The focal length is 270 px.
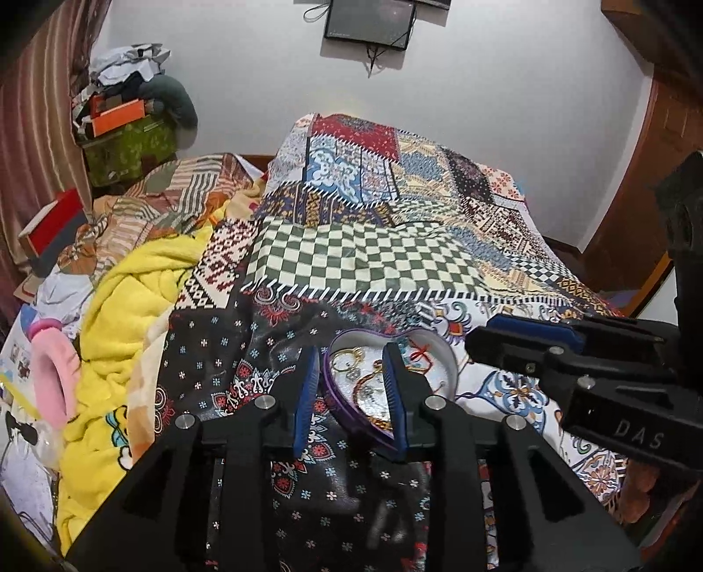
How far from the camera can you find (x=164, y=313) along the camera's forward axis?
22.4 cm

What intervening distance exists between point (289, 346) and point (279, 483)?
0.108m

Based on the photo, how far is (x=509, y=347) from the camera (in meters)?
0.105

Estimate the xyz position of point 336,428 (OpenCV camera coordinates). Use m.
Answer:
(-0.011, 0.101, 0.169)

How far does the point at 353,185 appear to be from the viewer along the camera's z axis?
54.3 cm

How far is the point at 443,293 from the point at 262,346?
17.4 cm

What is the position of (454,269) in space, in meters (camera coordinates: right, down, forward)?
(0.113, -0.016, 0.285)

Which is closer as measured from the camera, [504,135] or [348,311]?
[348,311]

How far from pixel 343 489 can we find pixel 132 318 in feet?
0.955

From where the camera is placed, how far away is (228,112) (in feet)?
3.804

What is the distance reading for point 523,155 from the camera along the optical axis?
4.284 ft

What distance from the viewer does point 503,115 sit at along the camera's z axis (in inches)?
45.19

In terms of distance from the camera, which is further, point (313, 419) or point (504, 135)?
point (504, 135)

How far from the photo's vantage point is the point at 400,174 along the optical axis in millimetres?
612

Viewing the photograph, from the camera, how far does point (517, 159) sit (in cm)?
133.1

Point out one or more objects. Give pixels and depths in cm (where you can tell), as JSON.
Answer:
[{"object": "purple heart-shaped tin", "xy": [347, 412], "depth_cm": 15.9}, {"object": "wooden door", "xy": [637, 176]}, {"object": "red thread bracelet", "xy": [421, 352]}, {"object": "crumpled yellow blanket", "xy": [132, 308], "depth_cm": 24.6}, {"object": "patchwork bedspread", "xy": [365, 260], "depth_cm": 28.5}, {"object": "red box", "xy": [48, 225]}]

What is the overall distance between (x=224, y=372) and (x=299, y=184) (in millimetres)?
366

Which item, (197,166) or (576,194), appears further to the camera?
(576,194)
